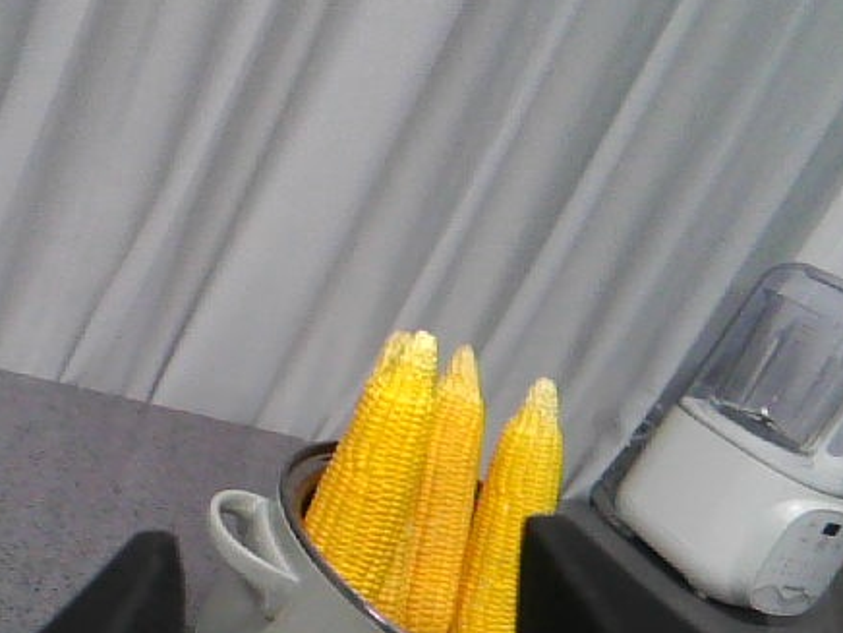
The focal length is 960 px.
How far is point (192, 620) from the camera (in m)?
0.60
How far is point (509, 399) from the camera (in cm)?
105.5
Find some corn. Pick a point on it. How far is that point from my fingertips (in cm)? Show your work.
Where the fingertips would meet: at (346, 588), depth ≈ 12.0 cm
Corn: at (366, 492), depth ≈ 48.1 cm
Ahead = object depth - fingertip depth = 48.1 - 12.0 = 36.1 cm
Right of the fingertips ≈ 1.1 cm
Down from the fingertips ≈ 4.2 cm
Total distance = sqrt(ahead^2 + right^2 + down^2) = sqrt(36.1^2 + 1.1^2 + 4.2^2) = 36.4 cm
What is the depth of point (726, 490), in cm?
101.5
